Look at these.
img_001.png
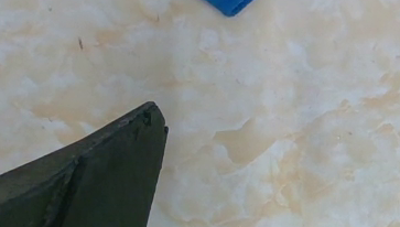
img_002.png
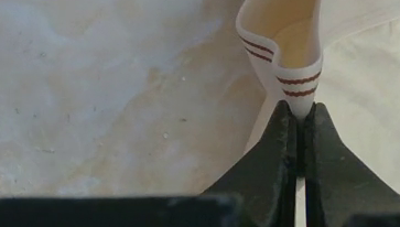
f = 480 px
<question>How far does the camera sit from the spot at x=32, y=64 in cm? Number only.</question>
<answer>19.8</answer>
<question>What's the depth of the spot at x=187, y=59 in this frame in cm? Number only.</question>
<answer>20.3</answer>
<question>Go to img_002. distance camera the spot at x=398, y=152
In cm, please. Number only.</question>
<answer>22.0</answer>
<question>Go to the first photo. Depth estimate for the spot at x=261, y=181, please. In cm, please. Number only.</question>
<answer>33.6</answer>
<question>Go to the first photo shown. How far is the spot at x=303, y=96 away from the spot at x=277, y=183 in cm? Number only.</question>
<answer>6.5</answer>
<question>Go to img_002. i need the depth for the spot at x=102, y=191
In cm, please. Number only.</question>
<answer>21.1</answer>
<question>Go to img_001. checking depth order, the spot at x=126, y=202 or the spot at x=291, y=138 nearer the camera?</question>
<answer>spot at x=126, y=202</answer>
